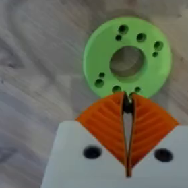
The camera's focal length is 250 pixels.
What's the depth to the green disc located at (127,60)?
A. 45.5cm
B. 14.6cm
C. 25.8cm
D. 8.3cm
C. 25.8cm
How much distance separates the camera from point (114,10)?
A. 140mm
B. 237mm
B. 237mm
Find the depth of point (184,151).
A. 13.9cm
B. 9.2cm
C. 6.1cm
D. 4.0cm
A. 13.9cm
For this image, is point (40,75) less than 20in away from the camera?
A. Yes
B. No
A. Yes
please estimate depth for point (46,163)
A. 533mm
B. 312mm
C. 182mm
B. 312mm
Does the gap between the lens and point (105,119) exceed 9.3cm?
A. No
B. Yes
B. Yes
